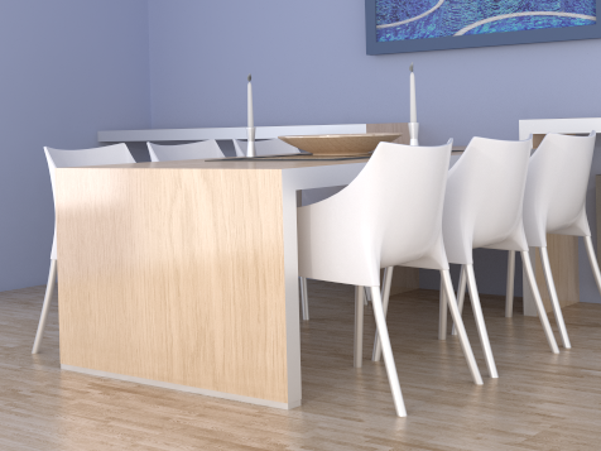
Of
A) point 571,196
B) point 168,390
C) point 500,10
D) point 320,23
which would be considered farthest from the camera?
point 320,23

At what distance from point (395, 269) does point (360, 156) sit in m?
1.39

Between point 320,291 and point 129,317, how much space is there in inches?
83.0

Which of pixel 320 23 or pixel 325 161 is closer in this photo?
pixel 325 161

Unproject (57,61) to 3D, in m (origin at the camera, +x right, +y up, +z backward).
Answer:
(-1.36, 0.92, -6.14)

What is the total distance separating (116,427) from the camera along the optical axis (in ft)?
10.5

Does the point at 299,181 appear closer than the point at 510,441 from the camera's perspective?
No

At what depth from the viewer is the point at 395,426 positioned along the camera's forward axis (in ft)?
10.6

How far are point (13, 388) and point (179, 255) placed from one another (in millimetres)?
723

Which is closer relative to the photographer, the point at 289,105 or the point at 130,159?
the point at 130,159

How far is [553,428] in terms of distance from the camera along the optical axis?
3.20 m

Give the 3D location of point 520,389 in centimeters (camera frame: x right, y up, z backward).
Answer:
(68, -51, -365)

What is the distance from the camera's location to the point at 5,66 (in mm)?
5837

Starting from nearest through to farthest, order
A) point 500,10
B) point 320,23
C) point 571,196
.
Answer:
point 571,196 < point 500,10 < point 320,23

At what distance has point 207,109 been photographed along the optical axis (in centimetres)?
652

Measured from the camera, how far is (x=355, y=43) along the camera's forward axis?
19.3ft

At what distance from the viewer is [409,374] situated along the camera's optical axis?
3.87 meters

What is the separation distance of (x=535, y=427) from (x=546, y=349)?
1.09 meters

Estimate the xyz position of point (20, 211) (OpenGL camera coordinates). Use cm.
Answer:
(-151, 7, -597)

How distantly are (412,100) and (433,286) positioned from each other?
1.79m

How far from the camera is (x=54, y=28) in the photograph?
6112mm

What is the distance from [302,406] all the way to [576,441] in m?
0.80

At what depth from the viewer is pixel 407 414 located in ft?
11.0
